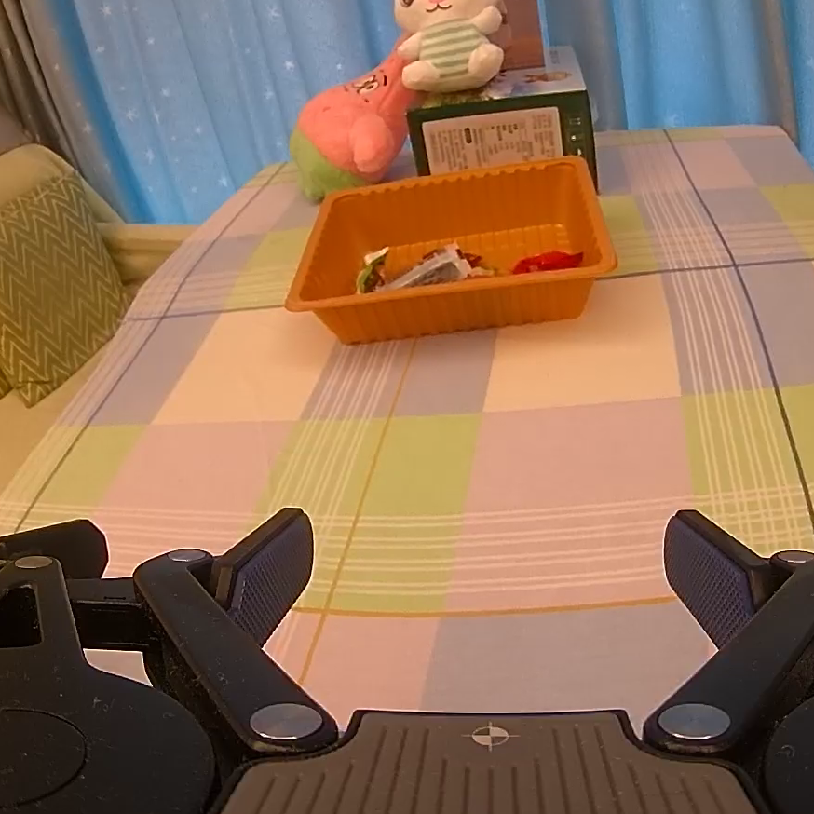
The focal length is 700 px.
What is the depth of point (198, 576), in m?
0.087
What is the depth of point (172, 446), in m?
0.529
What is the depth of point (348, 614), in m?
0.383
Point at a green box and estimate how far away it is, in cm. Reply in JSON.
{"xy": [506, 134], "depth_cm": 74.4}
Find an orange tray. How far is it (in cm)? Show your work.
Pixel: (445, 311)
Endpoints: (296, 273), (608, 232)
Size in pixels = √((608 - 296)² + (273 - 232)²) = 315 px
Real size ≈ 27.1 cm
Distance = focal length × real size / size in pixels = 700 × 27.1 / 315 = 60.2 cm
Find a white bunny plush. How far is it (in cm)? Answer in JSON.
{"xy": [447, 22], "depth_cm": 71.4}
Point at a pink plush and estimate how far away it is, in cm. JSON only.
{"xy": [347, 139], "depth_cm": 81.0}
